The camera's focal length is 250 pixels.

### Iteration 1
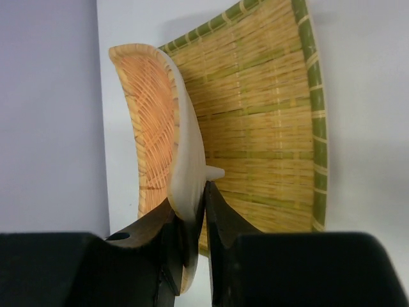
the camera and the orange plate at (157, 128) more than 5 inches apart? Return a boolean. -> True

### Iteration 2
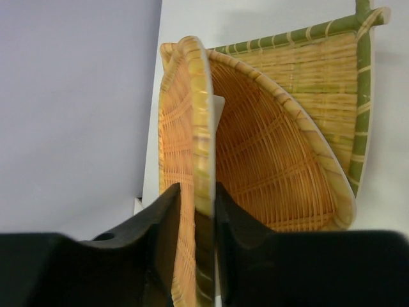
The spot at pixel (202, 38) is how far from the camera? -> 14.5 inches
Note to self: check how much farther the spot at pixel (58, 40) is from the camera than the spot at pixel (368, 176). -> 9.6 inches
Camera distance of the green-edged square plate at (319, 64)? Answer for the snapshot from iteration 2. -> 6.8 inches
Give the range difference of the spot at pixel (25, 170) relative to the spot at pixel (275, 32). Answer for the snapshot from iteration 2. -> 9.4 inches
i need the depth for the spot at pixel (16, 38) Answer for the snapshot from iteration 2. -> 16.1 inches
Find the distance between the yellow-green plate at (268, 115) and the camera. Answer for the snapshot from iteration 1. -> 7.0 inches
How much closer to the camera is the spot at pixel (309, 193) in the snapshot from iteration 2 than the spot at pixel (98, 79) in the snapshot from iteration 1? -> 13.4 inches
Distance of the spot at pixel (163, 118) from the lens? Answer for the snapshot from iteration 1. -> 9.5 inches
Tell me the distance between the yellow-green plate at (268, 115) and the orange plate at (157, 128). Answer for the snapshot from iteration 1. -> 4.7 inches
